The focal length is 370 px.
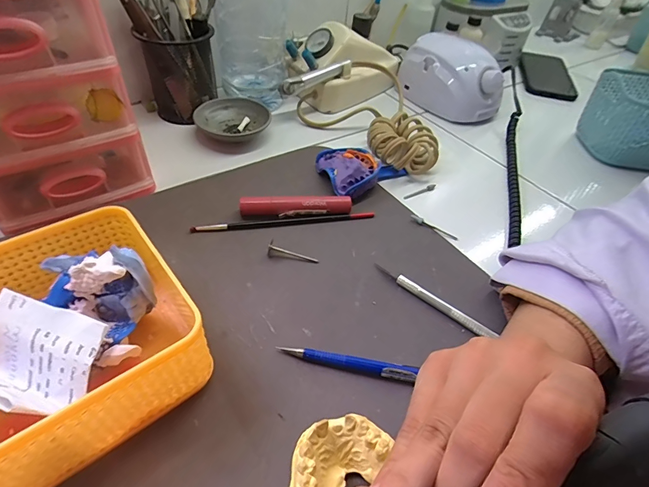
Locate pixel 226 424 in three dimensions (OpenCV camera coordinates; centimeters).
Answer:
(-6.0, 11.1, 22.8)

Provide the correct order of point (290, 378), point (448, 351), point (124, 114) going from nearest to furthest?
point (448, 351), point (290, 378), point (124, 114)

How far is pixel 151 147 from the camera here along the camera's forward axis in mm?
425

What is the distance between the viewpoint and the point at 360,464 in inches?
8.26

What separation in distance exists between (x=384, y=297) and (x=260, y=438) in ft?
0.456

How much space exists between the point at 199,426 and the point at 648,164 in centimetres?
57.6

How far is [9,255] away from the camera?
9.26 inches

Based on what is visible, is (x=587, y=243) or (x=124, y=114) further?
(x=124, y=114)

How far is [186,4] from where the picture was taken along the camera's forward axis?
403 millimetres

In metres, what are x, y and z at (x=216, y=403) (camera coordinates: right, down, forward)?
(-0.068, 0.101, 0.235)

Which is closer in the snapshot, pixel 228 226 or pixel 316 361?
pixel 316 361

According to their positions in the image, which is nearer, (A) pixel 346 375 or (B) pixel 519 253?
(A) pixel 346 375

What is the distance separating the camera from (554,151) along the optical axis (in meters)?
1.044

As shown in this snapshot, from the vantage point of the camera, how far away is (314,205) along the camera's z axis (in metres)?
0.354

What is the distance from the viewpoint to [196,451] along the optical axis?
0.216 metres

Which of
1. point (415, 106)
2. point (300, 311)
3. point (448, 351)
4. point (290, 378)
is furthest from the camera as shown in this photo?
point (415, 106)

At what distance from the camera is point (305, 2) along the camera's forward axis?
0.536 metres

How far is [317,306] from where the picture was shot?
11.51 inches

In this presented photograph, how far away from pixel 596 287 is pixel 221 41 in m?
0.455

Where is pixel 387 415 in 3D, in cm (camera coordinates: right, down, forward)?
(4.1, 11.0, 23.7)

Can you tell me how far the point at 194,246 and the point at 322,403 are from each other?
174 millimetres

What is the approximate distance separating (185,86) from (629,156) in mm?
554

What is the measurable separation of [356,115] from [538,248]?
29.1cm
